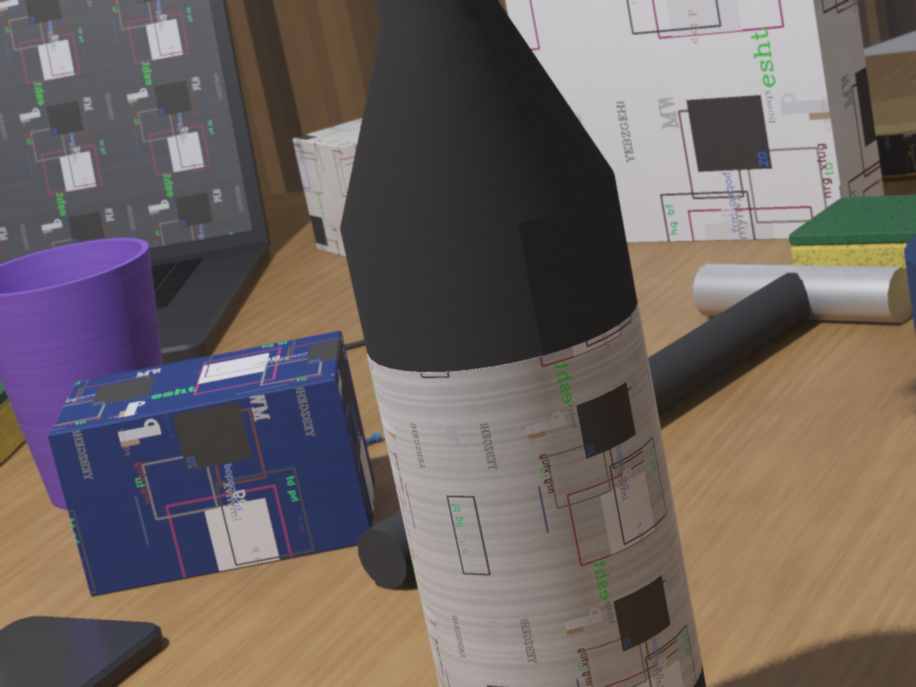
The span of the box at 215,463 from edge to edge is thirteen centimetres.
